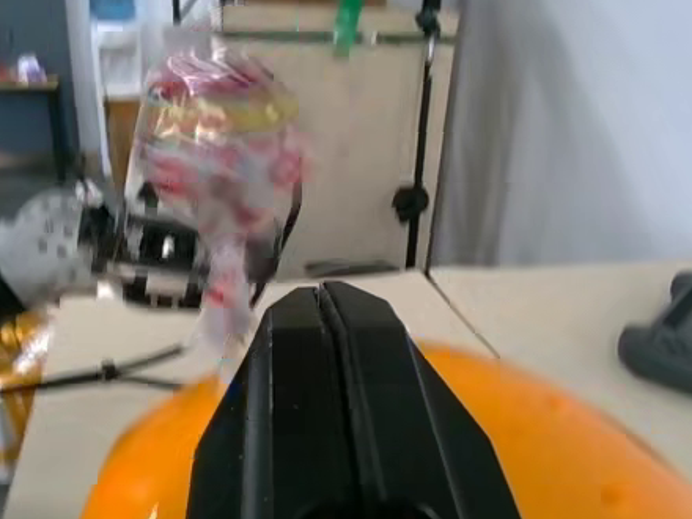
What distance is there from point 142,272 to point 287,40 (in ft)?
2.77

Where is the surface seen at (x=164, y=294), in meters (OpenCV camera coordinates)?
(-0.092, 0.018, 0.309)

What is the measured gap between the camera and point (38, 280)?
0.32 metres

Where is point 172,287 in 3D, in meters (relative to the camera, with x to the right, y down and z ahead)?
(-0.088, 0.014, 0.307)

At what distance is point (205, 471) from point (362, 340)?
2.4 centimetres

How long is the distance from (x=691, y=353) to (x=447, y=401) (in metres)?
0.56

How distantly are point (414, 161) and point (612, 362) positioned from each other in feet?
2.26

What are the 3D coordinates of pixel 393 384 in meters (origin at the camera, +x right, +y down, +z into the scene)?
(0.005, 0.014, 0.069)

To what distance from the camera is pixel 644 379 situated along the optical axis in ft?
1.83

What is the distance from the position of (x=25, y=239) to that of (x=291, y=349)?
0.957 feet

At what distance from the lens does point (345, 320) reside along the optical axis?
0.259ft

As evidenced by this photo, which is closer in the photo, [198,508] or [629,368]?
[198,508]

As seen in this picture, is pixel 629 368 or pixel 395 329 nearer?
pixel 395 329

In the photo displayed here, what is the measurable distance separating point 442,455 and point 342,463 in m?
0.01

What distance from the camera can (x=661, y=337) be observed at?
22.53 inches

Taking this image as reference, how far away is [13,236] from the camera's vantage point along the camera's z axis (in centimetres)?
31.6

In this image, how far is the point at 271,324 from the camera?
77 mm

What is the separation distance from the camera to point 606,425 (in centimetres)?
15.5

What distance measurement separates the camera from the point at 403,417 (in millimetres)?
66

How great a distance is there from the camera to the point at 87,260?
0.31 meters
